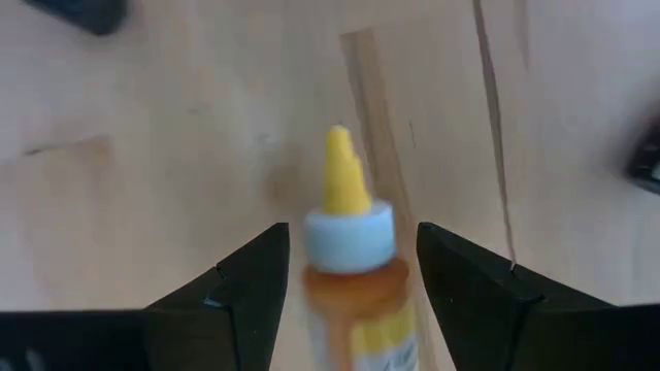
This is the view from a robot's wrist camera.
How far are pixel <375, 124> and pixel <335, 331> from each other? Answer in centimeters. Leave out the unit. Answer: 7.2
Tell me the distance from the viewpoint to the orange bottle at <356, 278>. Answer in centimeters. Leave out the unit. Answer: 10.7
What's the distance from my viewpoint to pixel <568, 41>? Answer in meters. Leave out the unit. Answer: 0.110
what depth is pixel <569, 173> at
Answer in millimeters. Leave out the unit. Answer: 118
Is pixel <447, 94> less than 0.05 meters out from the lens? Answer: nope
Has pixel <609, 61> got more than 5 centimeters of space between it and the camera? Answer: yep
